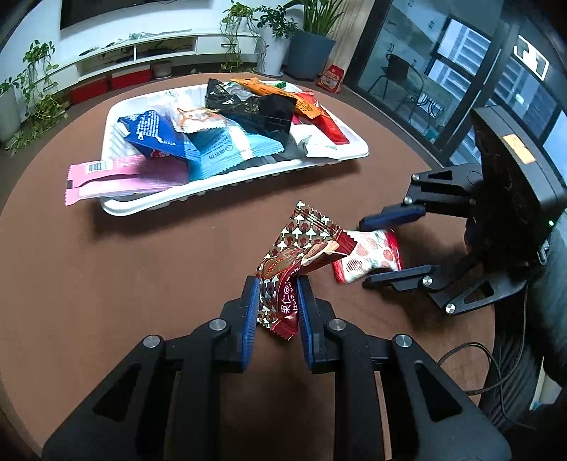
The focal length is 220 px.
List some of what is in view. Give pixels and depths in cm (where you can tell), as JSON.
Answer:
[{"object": "white ribbed plastic tray", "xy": [149, 206]}, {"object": "barcode", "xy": [99, 166]}, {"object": "round brown table", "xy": [142, 266], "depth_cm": 10.6}]

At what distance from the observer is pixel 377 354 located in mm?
64

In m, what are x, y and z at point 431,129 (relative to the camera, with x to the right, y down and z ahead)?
(1.898, -1.259, 1.964)

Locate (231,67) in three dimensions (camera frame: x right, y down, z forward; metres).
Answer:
(-0.425, -1.546, 1.593)

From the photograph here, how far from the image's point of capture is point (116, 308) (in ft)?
0.290

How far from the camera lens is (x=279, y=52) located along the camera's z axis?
166.0cm

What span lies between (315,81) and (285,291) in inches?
107.31

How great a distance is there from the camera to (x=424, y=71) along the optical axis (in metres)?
1.634

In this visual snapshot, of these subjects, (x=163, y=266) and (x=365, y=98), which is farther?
(x=365, y=98)

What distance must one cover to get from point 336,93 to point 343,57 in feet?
1.755

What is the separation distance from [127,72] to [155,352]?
2.074 m

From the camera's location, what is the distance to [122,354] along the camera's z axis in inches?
3.01

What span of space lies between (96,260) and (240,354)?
0.105m

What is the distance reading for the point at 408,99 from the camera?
1990 mm

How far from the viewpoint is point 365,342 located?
65 millimetres

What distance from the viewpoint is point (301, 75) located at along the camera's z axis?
1.959m

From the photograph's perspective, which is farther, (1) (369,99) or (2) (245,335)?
(1) (369,99)

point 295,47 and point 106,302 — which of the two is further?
point 295,47
